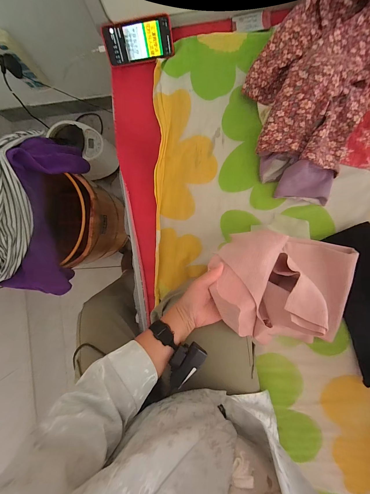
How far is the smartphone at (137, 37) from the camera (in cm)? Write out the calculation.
Opposite edges: (104, 46), (171, 33)
Actual size across the line of sight ≈ 15.5 cm
Size in pixels = √((171 − 104)² + (46 − 33)²) = 68 px
Focal length ≈ 220 px
Depth = focal length × actual size / size in pixels = 220 × 15.5 / 68 = 50.1 cm
